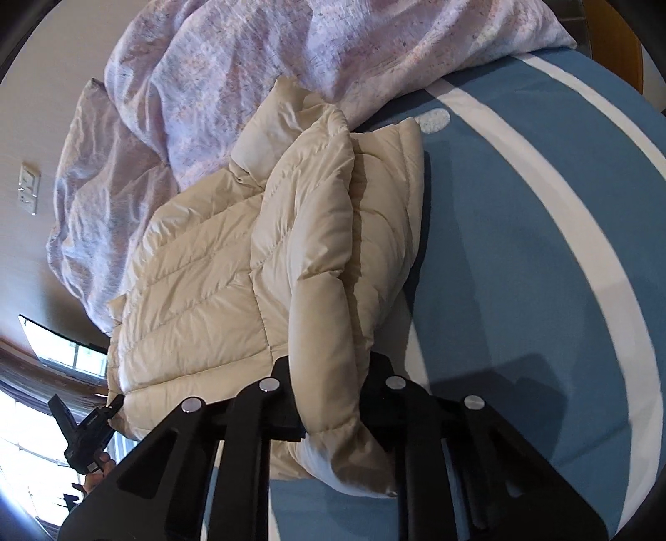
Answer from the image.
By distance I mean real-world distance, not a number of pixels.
distance between pixel [364, 173] and pixel [309, 380] ... 0.10 metres
foreground pick, pixel [221, 432] vs pixel [356, 173] ... Pixel [221, 432]
deeper object, pixel [401, 69] vs pixel [364, 173] ... Pixel [401, 69]
pixel [454, 97] vs pixel [405, 148] nearer ... Pixel [405, 148]
distance between pixel [221, 432] and pixel [356, 173] ... 0.13 metres
pixel [309, 380] depth from viewpoint ... 0.07 metres
direct distance pixel [405, 148]–pixel [454, 97] ... 0.12 metres
